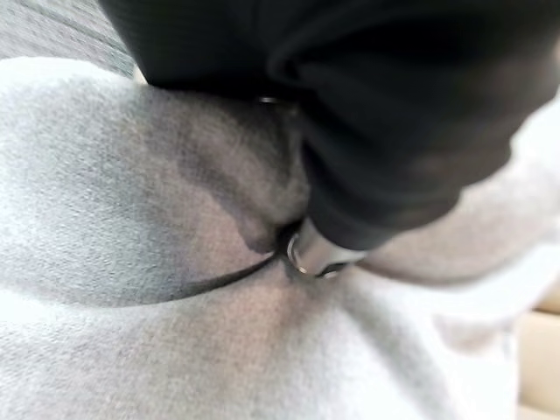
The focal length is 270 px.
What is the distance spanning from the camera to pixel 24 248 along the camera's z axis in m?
0.071

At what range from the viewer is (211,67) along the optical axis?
66 mm

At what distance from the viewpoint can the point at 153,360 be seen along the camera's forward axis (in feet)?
0.248

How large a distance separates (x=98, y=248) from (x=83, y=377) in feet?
0.113

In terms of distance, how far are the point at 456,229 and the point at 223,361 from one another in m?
0.089

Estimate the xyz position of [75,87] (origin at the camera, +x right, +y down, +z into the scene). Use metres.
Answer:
(-0.054, -0.036, 0.070)

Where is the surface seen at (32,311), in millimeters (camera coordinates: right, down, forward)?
(-69, 23, 74)

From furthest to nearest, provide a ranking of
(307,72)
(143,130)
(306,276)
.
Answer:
(306,276) > (143,130) > (307,72)

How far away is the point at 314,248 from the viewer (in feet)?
0.252

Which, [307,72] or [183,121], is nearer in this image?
[307,72]

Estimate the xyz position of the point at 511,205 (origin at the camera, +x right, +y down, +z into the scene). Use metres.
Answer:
(0.079, -0.007, 0.096)

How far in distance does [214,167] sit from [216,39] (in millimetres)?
28

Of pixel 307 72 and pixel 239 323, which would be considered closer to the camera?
pixel 307 72

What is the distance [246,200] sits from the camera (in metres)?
0.078

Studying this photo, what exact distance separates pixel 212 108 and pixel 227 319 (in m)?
0.060

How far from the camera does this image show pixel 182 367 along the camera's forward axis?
7.6 cm

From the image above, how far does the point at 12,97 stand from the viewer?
7.1 centimetres

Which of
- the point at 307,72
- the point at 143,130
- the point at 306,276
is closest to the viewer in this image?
the point at 307,72

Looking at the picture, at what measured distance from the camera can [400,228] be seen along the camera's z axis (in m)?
0.066

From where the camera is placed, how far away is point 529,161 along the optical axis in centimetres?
9.6

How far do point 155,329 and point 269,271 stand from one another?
1.44 inches

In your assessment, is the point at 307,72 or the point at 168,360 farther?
the point at 168,360

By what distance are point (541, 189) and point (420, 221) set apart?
69 mm
